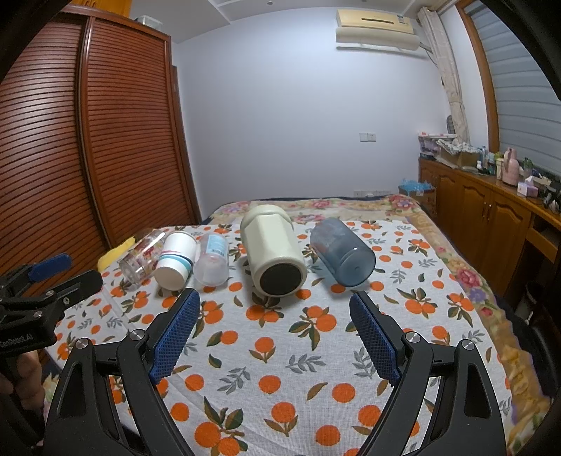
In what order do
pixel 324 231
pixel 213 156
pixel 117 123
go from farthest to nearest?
pixel 213 156 → pixel 117 123 → pixel 324 231

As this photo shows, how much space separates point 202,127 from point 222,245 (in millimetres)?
2274

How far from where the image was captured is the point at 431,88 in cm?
145.4

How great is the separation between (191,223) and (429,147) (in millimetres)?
2234

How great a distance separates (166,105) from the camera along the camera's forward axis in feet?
3.549

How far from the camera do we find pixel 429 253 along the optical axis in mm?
309

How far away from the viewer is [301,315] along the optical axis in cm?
24.6

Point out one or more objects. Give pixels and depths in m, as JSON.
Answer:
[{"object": "orange-print cloth", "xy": [281, 358], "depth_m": 0.193}, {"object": "blue cup", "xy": [342, 251], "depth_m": 0.271}, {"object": "cream tumbler", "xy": [274, 253], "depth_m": 0.255}]

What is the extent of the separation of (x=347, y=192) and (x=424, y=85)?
156.3 centimetres

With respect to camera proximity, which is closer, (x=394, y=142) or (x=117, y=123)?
(x=117, y=123)

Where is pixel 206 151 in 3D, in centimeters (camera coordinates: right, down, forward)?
(-77.3, -92.2, 224.2)

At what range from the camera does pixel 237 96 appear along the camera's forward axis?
1925 mm

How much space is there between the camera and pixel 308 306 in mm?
258

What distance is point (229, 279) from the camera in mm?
330

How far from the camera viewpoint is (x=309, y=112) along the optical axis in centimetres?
189.0

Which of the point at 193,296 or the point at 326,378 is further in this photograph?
the point at 326,378

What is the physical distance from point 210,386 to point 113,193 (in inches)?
37.58

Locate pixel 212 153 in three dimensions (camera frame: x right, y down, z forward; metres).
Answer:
(-0.699, -0.889, 2.242)
